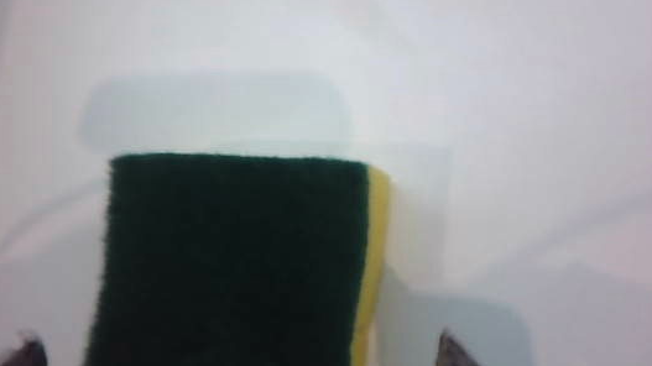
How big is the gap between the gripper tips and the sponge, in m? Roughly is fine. Roughly 0.04 m.
